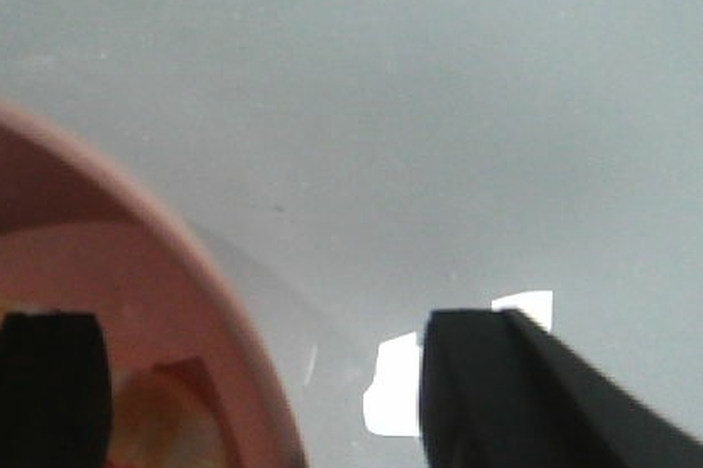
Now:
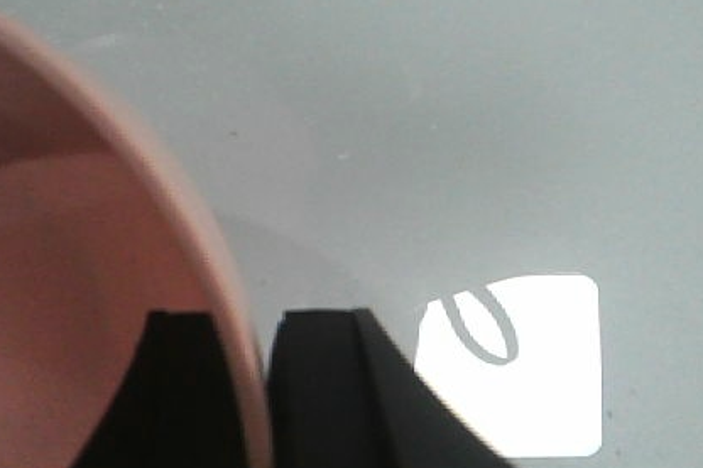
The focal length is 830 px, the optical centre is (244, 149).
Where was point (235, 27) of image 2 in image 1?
[296, 65]
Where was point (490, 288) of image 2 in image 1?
hidden
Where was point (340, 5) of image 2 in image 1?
[426, 46]
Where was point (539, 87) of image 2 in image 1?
[662, 160]
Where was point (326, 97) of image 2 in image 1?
[402, 156]
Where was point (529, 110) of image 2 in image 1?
[647, 188]
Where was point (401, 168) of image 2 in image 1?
[486, 247]
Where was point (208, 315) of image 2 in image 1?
on the gripper
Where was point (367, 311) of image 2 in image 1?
on the gripper
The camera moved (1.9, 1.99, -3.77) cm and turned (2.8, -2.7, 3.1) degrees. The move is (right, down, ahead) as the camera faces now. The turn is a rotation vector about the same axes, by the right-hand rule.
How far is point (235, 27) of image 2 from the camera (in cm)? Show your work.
Match in image 1: (296, 65)
Lens distortion: small
With the camera's turn undone = (296, 65) rotated by (-2.8, 2.7, -3.1) degrees = (332, 102)
Shift in x = 332 - 235 = 97 px
Pixels from centre = 332 - 244 = 88 px
Depth = (focal length × move right - pixels from centre × move ahead) / shift = (830 × 1.9 - 88 × (-3.77)) / 97 = (1577 - (-331.76)) / 97 = 1908.76 / 97 = 19.7 cm
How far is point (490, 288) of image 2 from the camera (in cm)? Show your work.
Match in image 1: hidden, so can't triangulate
Estimated depth ≈ 19.8 cm
